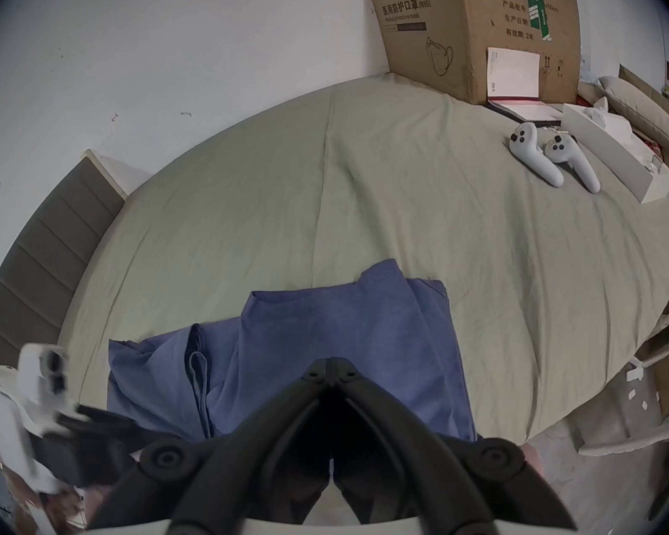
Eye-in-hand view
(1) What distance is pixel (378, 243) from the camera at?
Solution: Pixel (378, 243) sits about 264 millimeters away.
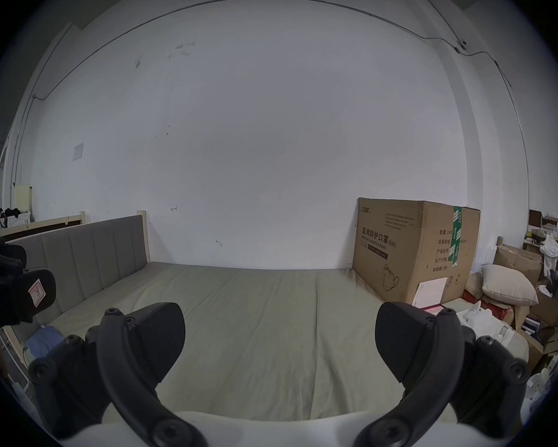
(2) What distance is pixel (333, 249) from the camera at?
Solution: Pixel (333, 249) sits about 1172 millimeters away.
